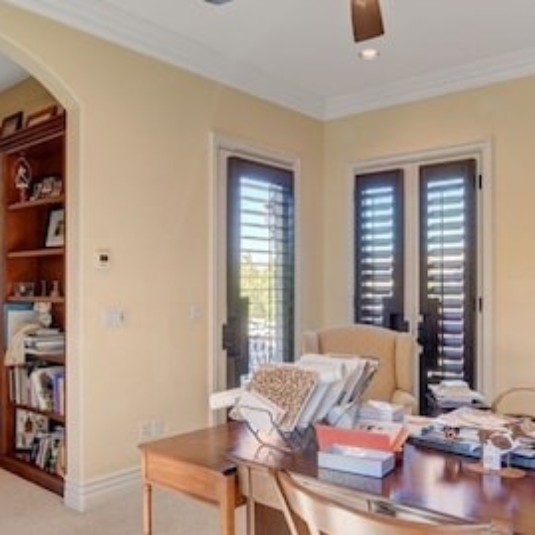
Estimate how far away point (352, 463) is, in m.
1.633
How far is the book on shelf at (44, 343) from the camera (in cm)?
384.4
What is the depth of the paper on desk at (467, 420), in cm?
200.7
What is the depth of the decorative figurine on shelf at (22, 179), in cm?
403.5
